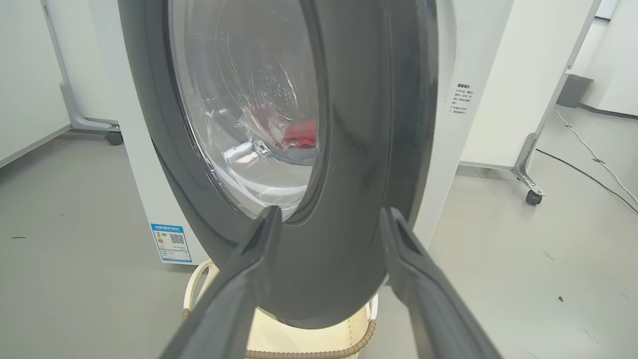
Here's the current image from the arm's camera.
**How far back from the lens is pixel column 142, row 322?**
That's 56.0 cm.

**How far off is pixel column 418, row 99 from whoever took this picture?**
It's about 11.4 cm away.

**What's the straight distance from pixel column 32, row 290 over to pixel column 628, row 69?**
It comes to 428.6 cm.

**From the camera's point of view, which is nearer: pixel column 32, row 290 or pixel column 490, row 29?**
Pixel column 490, row 29 is in front.

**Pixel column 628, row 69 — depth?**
It's 250.4 cm away.

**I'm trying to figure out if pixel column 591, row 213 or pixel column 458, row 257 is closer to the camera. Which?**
Pixel column 458, row 257 is closer to the camera.

